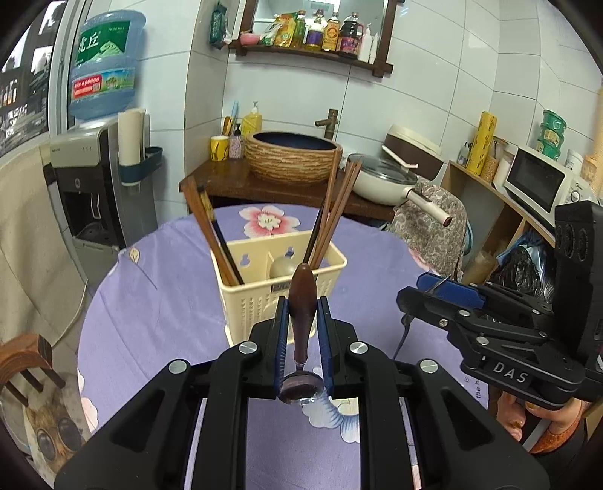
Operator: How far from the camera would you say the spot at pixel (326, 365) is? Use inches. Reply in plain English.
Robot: 3.0 inches, roughly.
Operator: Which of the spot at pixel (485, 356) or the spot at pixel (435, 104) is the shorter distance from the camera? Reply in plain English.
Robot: That would be the spot at pixel (485, 356).
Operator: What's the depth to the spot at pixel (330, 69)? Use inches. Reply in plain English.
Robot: It's about 34.2 inches away.
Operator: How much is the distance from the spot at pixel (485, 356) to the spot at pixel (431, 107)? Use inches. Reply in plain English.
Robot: Roughly 51.7 inches.
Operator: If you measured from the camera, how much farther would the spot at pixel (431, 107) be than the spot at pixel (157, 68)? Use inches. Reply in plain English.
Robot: The gap is 16.4 inches.
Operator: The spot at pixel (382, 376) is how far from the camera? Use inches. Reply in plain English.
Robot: Looks like 2.5 inches.
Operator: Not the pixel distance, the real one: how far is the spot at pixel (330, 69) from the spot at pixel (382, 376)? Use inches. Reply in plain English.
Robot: It comes to 46.8 inches.
